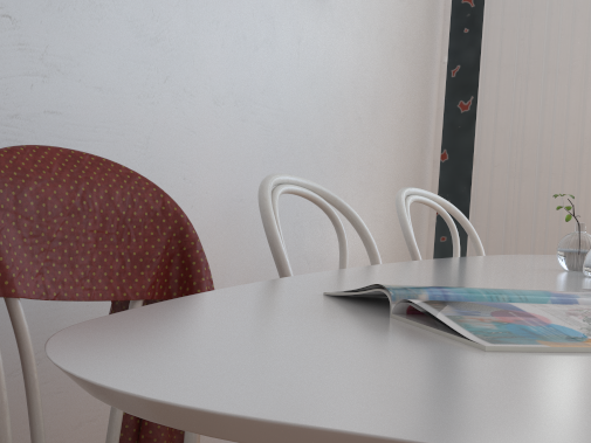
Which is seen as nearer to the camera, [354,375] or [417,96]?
[354,375]

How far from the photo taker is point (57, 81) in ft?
5.70

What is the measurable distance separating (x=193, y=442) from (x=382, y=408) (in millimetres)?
948

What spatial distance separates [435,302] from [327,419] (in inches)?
17.5

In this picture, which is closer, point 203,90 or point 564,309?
point 564,309

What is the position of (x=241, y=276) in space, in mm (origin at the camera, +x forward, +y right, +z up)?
(2430, -122, -126)

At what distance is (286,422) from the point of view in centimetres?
53

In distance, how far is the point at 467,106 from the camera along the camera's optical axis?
3812 mm

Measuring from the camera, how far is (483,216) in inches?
147

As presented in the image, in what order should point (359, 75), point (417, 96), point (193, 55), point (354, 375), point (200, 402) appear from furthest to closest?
point (417, 96), point (359, 75), point (193, 55), point (354, 375), point (200, 402)

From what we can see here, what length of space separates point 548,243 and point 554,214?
106 millimetres

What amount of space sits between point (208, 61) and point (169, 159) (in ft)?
0.82

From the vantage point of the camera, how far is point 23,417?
68.3 inches

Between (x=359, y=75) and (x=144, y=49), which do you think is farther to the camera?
(x=359, y=75)

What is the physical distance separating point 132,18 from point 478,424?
1507 mm

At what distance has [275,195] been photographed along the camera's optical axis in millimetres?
1805

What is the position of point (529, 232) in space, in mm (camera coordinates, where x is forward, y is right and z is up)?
(3665, 838, -39)

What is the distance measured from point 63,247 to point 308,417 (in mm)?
915

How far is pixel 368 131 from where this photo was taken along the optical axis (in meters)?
3.16

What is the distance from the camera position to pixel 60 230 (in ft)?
4.59

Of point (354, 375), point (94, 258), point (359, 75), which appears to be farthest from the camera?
point (359, 75)

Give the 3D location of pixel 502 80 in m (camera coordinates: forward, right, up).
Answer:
(3.67, 0.75, 0.51)

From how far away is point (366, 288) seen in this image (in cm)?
108
